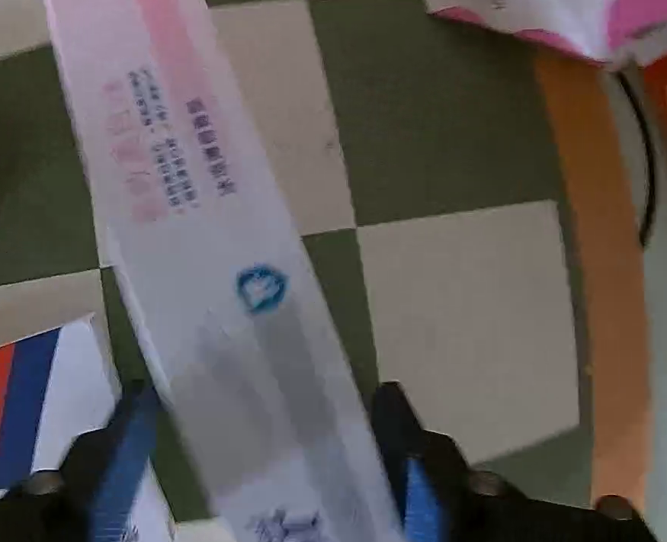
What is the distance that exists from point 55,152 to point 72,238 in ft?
0.090

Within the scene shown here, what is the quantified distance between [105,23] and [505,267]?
0.148m

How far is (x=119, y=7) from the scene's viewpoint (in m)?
0.123

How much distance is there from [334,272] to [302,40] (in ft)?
0.236

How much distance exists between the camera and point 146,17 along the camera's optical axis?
12.4 centimetres

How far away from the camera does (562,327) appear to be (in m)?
0.142

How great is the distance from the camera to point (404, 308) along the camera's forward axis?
0.132 m

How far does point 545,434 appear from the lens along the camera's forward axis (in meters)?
0.139

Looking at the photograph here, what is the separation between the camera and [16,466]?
0.105 meters

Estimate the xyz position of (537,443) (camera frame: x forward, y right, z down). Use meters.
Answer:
(0.138, 0.069, 0.056)

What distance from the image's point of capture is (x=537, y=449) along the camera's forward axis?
138mm

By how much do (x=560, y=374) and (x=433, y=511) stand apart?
0.089 metres

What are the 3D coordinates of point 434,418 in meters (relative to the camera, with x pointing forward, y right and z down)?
(0.131, 0.031, 0.043)

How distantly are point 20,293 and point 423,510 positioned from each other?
0.393 ft

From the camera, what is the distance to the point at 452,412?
13.3 cm

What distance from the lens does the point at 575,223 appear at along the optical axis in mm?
145

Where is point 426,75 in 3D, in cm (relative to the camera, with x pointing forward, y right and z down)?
(13.9, 3.1, -6.1)

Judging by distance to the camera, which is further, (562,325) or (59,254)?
(562,325)

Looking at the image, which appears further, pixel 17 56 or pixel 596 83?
pixel 596 83

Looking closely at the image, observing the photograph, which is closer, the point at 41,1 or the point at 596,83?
the point at 41,1

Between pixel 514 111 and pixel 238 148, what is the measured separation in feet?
0.302
